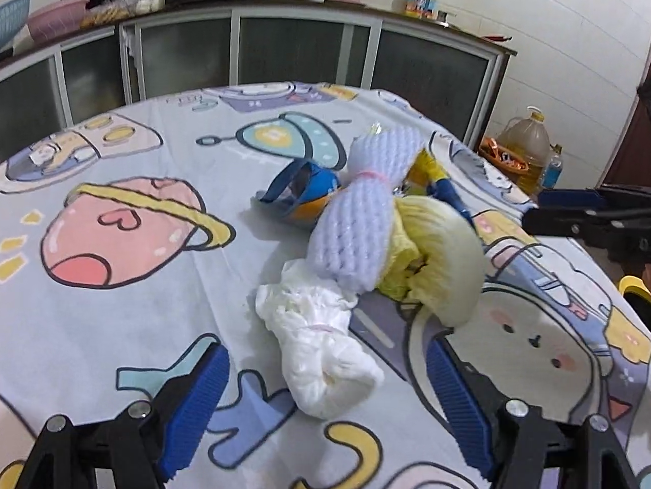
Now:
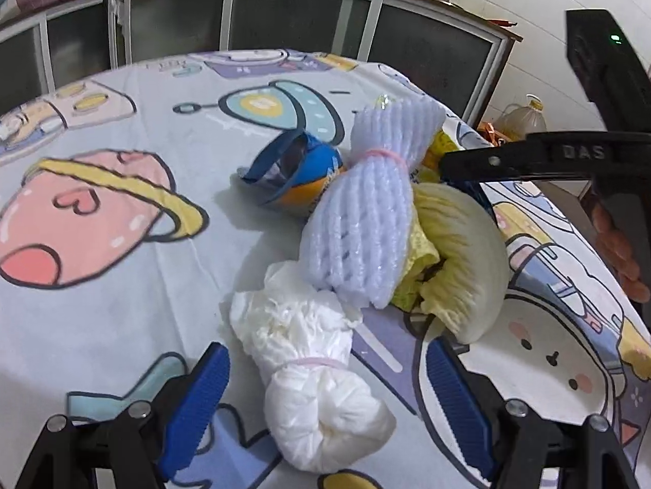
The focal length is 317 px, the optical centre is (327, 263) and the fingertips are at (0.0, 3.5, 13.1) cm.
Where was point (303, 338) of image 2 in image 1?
[311, 311]
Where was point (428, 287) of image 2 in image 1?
[414, 280]
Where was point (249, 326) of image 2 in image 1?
[270, 308]
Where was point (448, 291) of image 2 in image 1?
[430, 281]
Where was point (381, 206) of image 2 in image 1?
[367, 213]
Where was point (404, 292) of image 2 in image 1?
[395, 285]
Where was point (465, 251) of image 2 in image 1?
[440, 247]
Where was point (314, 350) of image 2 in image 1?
[319, 320]
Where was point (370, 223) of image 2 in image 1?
[359, 226]
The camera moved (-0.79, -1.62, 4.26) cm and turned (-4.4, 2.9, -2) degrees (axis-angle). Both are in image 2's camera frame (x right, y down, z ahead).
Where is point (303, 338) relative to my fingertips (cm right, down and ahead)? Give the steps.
Same point in image 1: (311, 311)
Lens distortion: small
With the camera's turn undone = (311, 311) rotated by (4.4, -2.9, 2) degrees = (294, 286)
Parallax in y = 286 - 338 = -52 px
Pixels from centre = 286 - 263 = 23 px
Depth = (focal length · move down - pixels from centre · move ahead) / parallax = (317 · (-1.62) - 23 · 4.26) / (-52) = (-513.54 - 97.98) / (-52) = -611.52 / (-52) = 11.8 cm
Right of the camera = (x - centre x) · depth / focal length = (303 - 327) · 11.8 / 317 = -0.9 cm
Down from the camera = (y - centre y) · depth / focal length = (338 - 263) · 11.8 / 317 = 2.8 cm
Offset = (right, down, depth) - fingertips = (-0.9, 2.8, 11.8) - (0.0, 3.5, 13.1) = (-0.9, -0.7, -1.3) cm
Between the fingers? yes
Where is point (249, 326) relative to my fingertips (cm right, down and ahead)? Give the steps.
Same point in image 1: (270, 308)
Lens distortion: small
With the camera's turn undone = (270, 308) rotated by (4.4, -2.9, 2) degrees = (253, 281)
Parallax in y = 281 - 326 = -45 px
Pixels from centre = 281 - 263 = 18 px
Depth = (focal length · move down - pixels from centre · move ahead) / parallax = (317 · (-1.62) - 18 · 4.26) / (-45) = (-513.54 - 76.68) / (-45) = -590.22 / (-45) = 13.1 cm
Right of the camera = (x - centre x) · depth / focal length = (249 - 327) · 13.1 / 317 = -3.2 cm
Down from the camera = (y - centre y) · depth / focal length = (326 - 263) · 13.1 / 317 = 2.6 cm
Offset = (right, down, depth) - fingertips = (-3.2, 2.6, 13.1) - (0.0, 3.5, 13.1) = (-3.2, -0.9, 0.0) cm
Between the fingers? maybe
